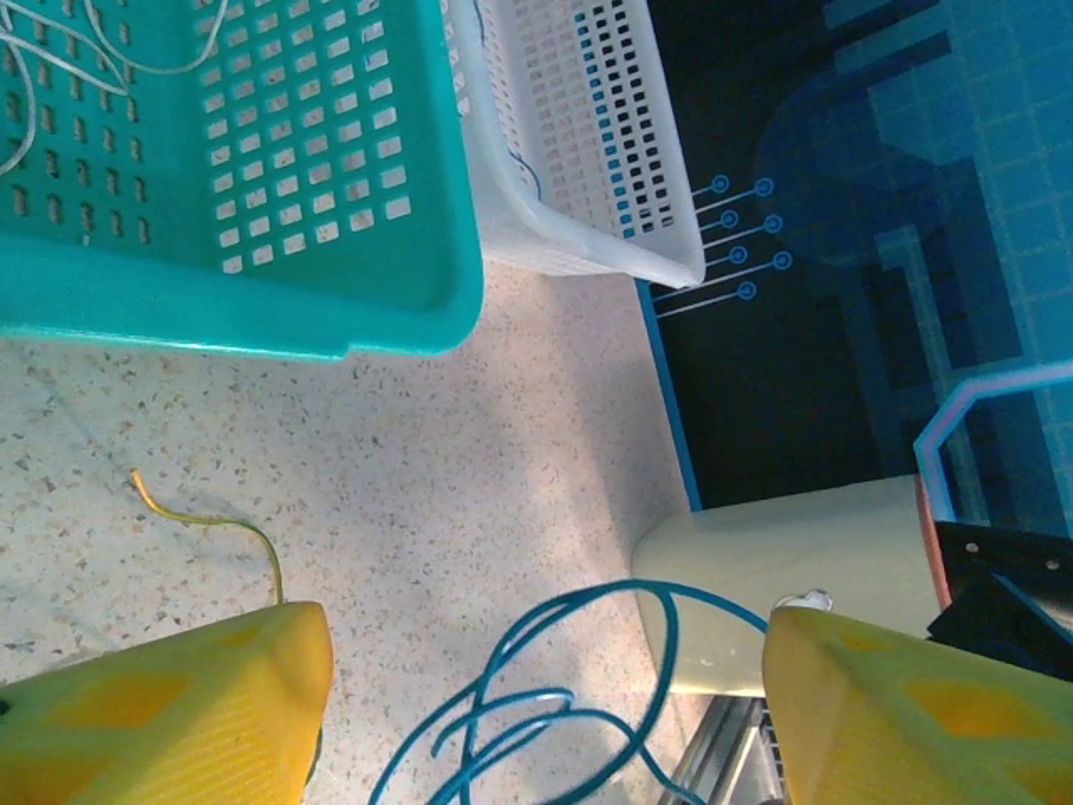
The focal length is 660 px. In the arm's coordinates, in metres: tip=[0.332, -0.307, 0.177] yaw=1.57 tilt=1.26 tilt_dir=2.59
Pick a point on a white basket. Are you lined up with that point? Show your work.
White basket: at (579, 183)
Spot straight below the gripper: (19, 676)
Gap right in the picture ~ 0.225 m
Gap up in the picture ~ 0.346 m
Picture right, in the arm's axes = (cos(yaw), sin(yaw)) = (cos(1.57), sin(1.57)) = (0.001, 1.000)
Picture up, in the arm's axes = (-sin(yaw), cos(yaw)) = (-1.000, 0.001)
Move = gap right * picture right + gap up * picture up = 0.225 * (0.001, 1.000) + 0.346 * (-1.000, 0.001) = (-0.346, 0.225) m
New position = tip + move = (0.332, -0.307) + (-0.346, 0.225) = (-0.014, -0.082) m
Distance to move = sqrt((-0.346)**2 + 0.225**2) = 0.413 m
Lined up (within 0.02 m)? 0.413 >= 0.02, so no
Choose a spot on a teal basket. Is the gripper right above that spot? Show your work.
Teal basket: at (270, 202)
Spot straight below the gripper: (19, 676)
Gap right in the picture ~ 0.009 m
Gap up in the picture ~ 0.152 m
Picture right, in the arm's axes = (cos(yaw), sin(yaw)) = (cos(1.57), sin(1.57)) = (0.001, 1.000)
Picture up, in the arm's axes = (-sin(yaw), cos(yaw)) = (-1.000, 0.001)
Move = gap right * picture right + gap up * picture up = 0.009 * (0.001, 1.000) + 0.152 * (-1.000, 0.001) = (-0.152, 0.009) m
New position = tip + move = (0.332, -0.307) + (-0.152, 0.009) = (0.180, -0.298) m
Distance to move = sqrt((-0.152)**2 + 0.009**2) = 0.152 m
Lined up (within 0.02 m)? 0.152 >= 0.02, so no
